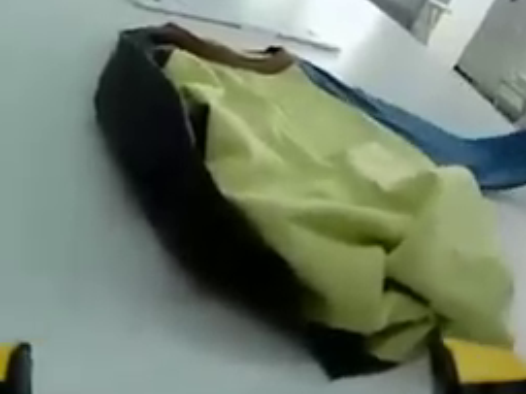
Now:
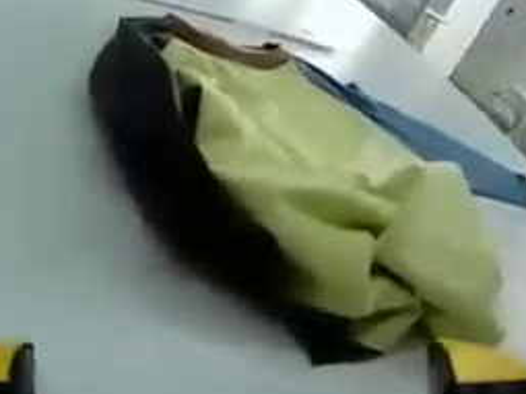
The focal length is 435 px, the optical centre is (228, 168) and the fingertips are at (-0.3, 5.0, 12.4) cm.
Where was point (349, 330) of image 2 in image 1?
[362, 344]
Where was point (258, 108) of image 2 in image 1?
[265, 117]
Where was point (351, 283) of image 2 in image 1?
[364, 299]
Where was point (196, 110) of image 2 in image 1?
[205, 128]
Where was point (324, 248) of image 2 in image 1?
[336, 265]
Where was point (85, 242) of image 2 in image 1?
[94, 261]
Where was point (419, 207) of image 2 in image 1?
[431, 218]
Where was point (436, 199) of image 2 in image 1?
[448, 207]
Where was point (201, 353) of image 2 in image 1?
[213, 371]
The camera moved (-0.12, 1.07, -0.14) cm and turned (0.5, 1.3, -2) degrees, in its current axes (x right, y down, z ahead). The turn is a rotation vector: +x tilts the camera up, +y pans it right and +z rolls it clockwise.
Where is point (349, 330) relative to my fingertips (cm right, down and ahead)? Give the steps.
In image 1: (362, 344)
Lens distortion: too large to triangulate
Depth ≈ 20.2 cm
Right of the camera ≈ 6.0 cm
Down from the camera ≈ 8.1 cm
Offset = (right, down, depth) − fingertips = (6.0, 8.1, 20.2) − (-0.3, 5.0, 12.4) = (6.3, 3.1, 7.8) cm
Would the fingertips close on that exact spot? no
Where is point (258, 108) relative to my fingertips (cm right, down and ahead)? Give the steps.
In image 1: (265, 117)
Lens distortion: small
Without the rotation = (265, 117) rotated by (-0.5, -1.3, 2) degrees = (257, 122)
Parallax in y = 122 − 108 = 14 px
Pixels from centre = 122 − 168 = -46 px
Depth = (focal length × move down − pixels from centre × move ahead) ÷ parallax = (435 × 1.07 − (-46) × (-0.14)) ÷ 14 = (465.45 − 6.44) ÷ 14 = 459.01 ÷ 14 = 32.8 cm
Right of the camera = (x − centre x) × depth ÷ focal length = (258 − 228) × 32.8 ÷ 435 = 2.3 cm
Down from the camera = (y − centre y) × depth ÷ focal length = (108 − 168) × 32.8 ÷ 435 = -4.5 cm
Offset = (right, down, depth) − fingertips = (2.3, -4.5, 32.8) − (-0.3, 5.0, 12.4) = (2.6, -9.5, 20.4) cm
Would the fingertips close on that exact spot? no
